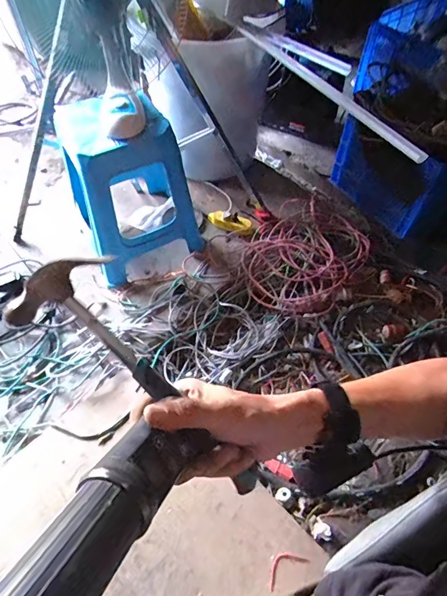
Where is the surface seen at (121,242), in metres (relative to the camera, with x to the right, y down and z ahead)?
(-0.317, -0.172, 1.255)

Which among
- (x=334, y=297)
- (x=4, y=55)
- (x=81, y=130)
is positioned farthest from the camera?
(x=4, y=55)

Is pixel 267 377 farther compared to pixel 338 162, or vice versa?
pixel 338 162

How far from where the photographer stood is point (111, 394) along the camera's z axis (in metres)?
1.166

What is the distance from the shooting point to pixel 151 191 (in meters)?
1.637

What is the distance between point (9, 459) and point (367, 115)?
125.8 centimetres

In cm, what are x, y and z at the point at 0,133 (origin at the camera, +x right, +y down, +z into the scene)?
(-100.9, -74.3, 182.4)

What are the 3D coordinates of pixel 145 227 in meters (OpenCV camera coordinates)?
(-0.306, -0.275, 1.584)

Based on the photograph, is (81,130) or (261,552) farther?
(81,130)

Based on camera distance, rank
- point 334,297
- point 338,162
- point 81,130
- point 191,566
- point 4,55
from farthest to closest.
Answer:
point 4,55, point 338,162, point 334,297, point 81,130, point 191,566

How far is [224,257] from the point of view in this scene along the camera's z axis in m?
1.439

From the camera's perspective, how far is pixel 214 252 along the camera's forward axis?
56.89 inches

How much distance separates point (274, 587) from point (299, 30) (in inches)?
81.25

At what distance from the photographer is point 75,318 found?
4.382ft

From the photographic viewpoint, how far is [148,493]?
24.7cm

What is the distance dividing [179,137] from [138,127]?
21.06 inches

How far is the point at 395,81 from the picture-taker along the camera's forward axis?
156.8 centimetres

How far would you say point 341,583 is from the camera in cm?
46.5

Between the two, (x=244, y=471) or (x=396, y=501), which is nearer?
(x=244, y=471)

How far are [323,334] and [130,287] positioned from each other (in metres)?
0.664

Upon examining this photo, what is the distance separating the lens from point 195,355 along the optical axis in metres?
1.249

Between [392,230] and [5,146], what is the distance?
169.0 cm

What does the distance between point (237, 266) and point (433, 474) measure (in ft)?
2.738
